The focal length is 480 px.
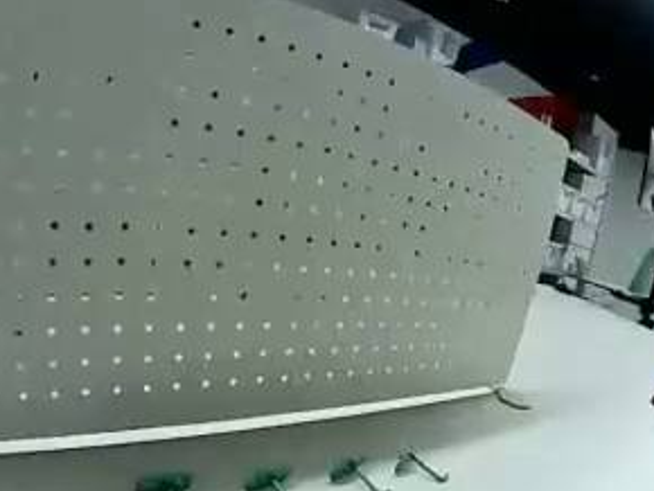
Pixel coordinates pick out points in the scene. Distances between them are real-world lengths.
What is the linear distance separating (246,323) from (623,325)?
174.8cm

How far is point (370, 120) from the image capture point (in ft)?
1.367

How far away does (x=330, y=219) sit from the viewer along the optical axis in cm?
41.7

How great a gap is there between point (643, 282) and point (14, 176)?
242.4 cm

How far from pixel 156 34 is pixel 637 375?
1119mm

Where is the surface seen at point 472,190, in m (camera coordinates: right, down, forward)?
(0.156, -0.065, 0.505)

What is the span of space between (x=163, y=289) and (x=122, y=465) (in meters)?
0.142

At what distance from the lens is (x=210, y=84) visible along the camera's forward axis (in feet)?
1.098

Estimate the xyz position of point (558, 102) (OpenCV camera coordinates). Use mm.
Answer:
(2364, -1638, 4482)

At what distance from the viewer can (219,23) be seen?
32.6cm

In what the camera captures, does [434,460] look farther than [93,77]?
Yes

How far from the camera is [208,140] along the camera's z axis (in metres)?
0.344

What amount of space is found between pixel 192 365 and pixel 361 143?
0.783 ft

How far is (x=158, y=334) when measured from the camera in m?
0.352

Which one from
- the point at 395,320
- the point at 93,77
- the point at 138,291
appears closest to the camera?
the point at 93,77

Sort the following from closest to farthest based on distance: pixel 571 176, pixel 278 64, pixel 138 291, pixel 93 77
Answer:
pixel 93 77
pixel 138 291
pixel 278 64
pixel 571 176

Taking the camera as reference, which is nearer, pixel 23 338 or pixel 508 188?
pixel 23 338

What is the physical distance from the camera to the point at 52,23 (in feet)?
0.859

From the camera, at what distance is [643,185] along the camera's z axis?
178.9 centimetres

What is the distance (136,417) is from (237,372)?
0.319ft

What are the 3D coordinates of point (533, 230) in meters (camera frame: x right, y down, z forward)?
(0.268, -0.030, 0.588)

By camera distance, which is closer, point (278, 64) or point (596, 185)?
point (278, 64)

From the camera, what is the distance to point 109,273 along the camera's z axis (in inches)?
12.66
